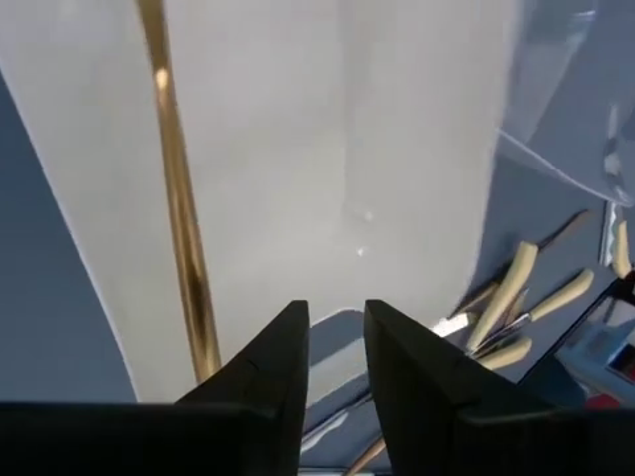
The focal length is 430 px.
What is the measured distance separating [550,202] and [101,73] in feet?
1.22

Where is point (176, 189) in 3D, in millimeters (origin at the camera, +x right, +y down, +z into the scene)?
(-57, -19, 170)

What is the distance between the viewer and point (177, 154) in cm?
16.6

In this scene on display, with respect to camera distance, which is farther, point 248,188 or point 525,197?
point 525,197

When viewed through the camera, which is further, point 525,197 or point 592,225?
point 592,225

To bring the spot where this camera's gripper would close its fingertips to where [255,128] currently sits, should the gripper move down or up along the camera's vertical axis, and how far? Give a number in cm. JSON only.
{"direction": "up", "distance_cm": 6.7}

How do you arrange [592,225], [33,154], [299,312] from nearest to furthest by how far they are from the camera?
[299,312], [33,154], [592,225]

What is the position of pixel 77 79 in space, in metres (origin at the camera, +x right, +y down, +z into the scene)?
(-0.079, -0.052, 0.136)

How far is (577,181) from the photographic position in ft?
1.31

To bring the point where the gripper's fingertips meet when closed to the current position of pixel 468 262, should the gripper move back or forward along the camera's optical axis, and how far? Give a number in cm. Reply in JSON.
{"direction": "forward", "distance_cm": 7.4}

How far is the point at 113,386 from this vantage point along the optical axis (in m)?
0.20

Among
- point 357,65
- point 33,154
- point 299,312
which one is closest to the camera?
point 299,312

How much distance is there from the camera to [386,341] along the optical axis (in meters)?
0.09

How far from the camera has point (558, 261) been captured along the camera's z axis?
1.495ft

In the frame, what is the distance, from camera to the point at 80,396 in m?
0.19

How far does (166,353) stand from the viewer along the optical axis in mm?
206

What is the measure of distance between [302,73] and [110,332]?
0.14 metres

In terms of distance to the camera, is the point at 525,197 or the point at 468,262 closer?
the point at 468,262

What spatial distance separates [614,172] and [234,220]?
0.42 m

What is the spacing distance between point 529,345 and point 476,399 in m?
0.47

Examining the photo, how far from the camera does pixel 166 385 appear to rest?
215mm

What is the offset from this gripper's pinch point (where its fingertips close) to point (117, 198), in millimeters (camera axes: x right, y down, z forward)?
(-81, -35, 51)

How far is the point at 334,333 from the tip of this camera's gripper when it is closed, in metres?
0.17

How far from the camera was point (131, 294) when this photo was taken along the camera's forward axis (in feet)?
0.59

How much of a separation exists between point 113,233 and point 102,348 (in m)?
0.06

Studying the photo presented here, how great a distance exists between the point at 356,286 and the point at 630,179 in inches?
14.92

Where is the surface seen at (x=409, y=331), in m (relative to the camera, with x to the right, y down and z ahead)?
(0.018, 0.019, 0.087)
